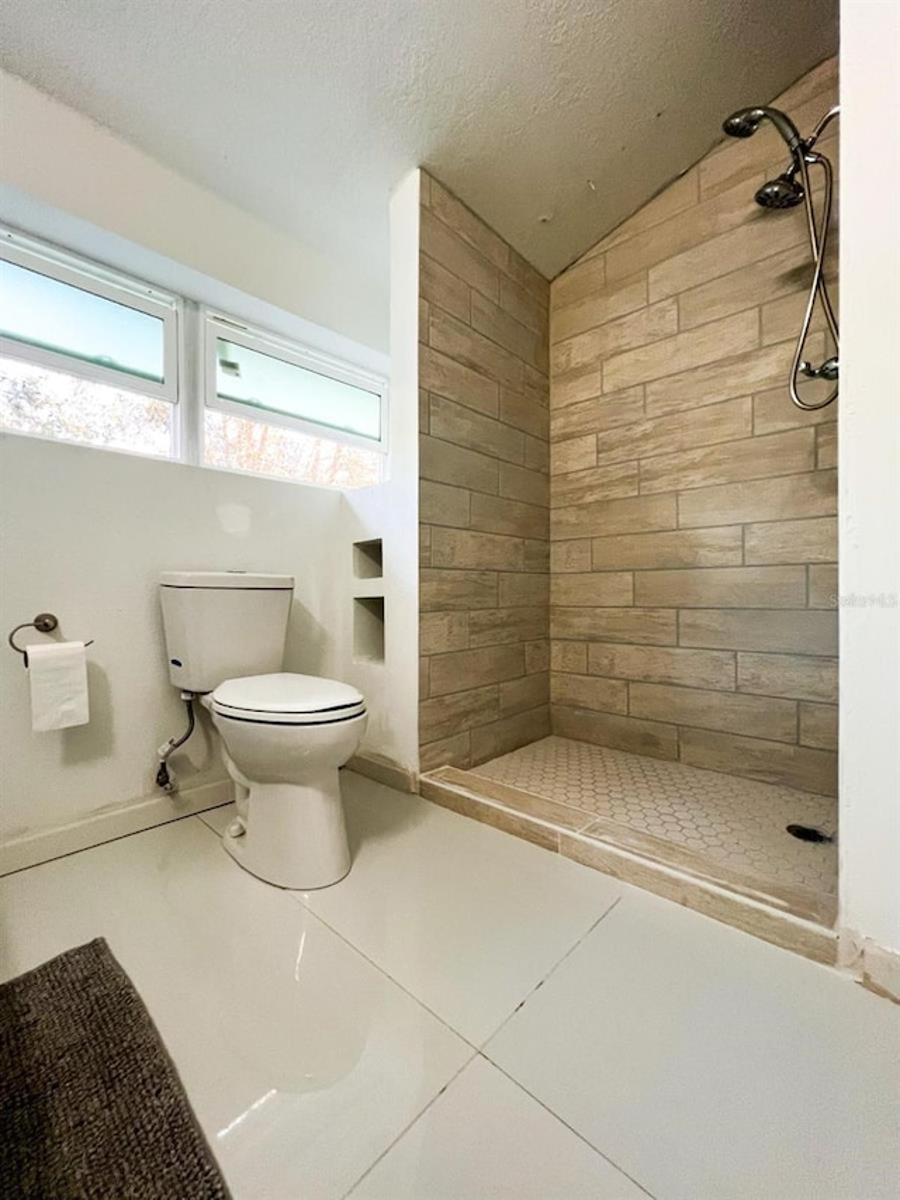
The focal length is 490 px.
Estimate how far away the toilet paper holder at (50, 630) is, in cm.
127.5
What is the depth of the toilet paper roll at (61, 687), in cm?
122.4
